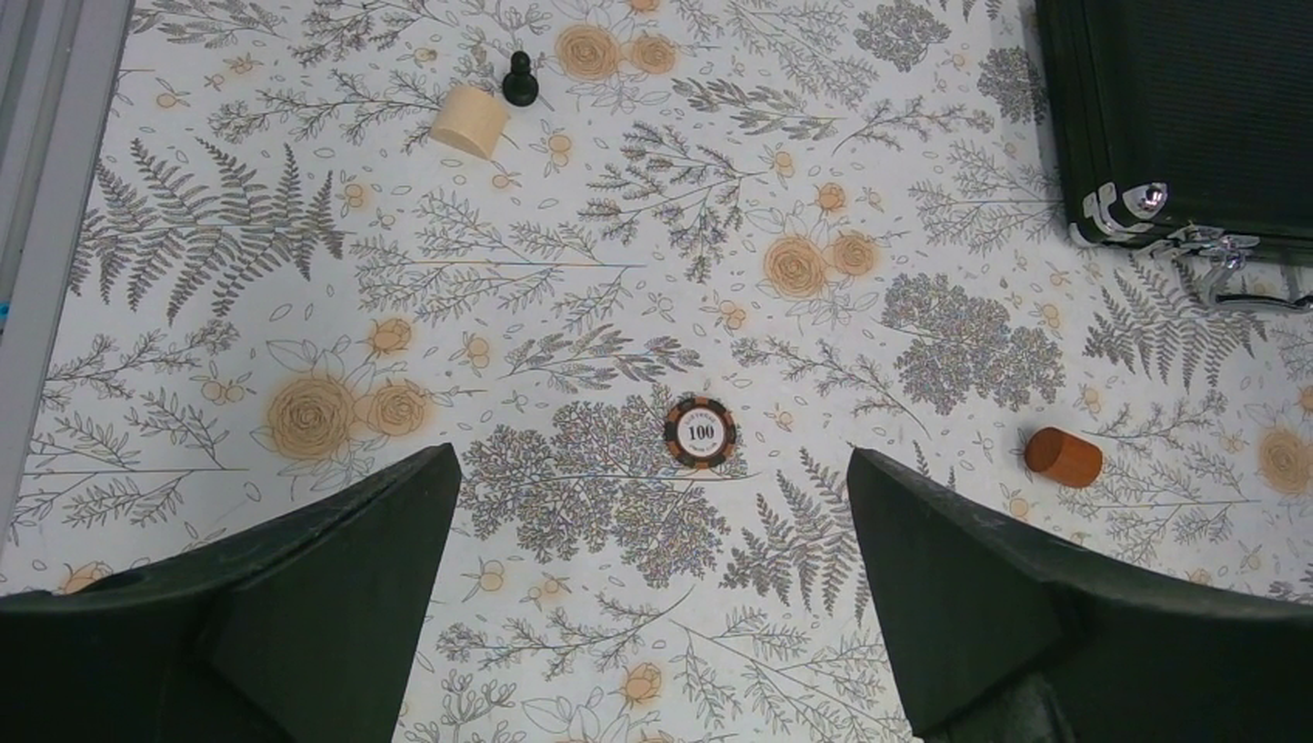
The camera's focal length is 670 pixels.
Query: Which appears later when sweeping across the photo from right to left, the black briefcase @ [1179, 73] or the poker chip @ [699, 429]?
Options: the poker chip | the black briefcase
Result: the poker chip
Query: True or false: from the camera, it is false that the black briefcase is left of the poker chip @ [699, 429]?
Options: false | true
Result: true
